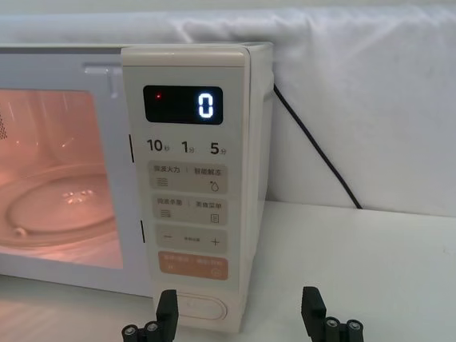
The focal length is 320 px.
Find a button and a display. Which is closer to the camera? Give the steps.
Button: pixel (202, 308), depth ≈ 28.0 cm
Display: pixel (184, 105), depth ≈ 20.1 cm
Compare the depths: 20.1 < 28.0
Answer: display
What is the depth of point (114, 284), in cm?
33.2
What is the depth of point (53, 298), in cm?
34.6
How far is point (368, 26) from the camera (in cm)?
40.7
